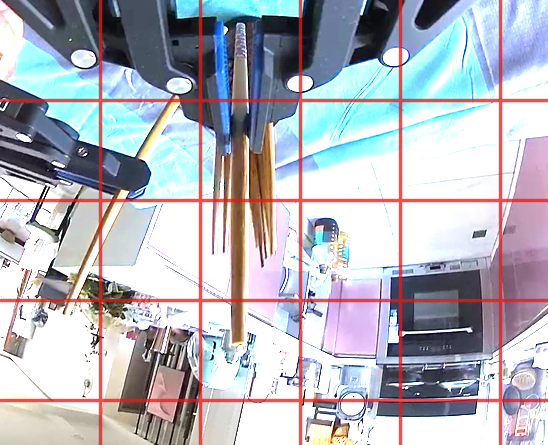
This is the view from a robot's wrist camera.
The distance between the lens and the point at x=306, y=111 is 0.359 m.
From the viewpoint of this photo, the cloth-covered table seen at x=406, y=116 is 0.324 m away.
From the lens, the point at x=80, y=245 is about 1.011 m away.
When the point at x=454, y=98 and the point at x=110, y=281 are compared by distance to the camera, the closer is the point at x=454, y=98.
